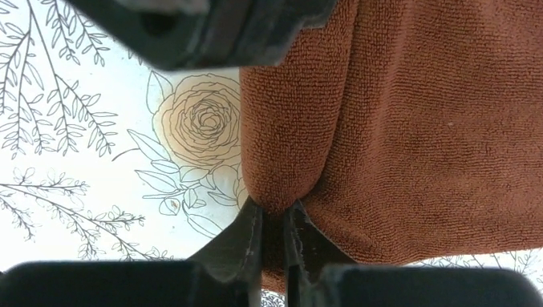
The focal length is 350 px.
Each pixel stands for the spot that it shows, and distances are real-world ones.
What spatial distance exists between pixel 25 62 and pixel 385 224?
0.151 m

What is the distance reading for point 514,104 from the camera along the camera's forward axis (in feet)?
0.455

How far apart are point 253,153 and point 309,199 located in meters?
0.035

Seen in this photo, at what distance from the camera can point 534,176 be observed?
0.510ft

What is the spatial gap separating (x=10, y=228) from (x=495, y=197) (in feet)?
0.690

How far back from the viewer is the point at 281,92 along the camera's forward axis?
111mm

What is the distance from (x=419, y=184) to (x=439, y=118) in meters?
0.030

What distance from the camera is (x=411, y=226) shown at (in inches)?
6.05

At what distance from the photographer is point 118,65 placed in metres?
0.123

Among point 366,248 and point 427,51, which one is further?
point 366,248

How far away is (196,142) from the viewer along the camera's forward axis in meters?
0.140

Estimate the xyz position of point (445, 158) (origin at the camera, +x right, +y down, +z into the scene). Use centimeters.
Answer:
(7.3, 0.2, 14.5)

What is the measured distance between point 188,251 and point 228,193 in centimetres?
3.6

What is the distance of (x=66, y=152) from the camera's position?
0.134 meters

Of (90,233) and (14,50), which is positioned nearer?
(14,50)

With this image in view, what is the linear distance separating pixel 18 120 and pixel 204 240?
0.087 metres

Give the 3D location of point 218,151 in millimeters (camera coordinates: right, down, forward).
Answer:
(-22, -1, 143)

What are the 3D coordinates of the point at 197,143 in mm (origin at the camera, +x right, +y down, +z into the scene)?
(-30, -4, 140)

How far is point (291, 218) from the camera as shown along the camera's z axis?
11.1 cm

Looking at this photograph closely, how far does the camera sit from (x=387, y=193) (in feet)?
0.483
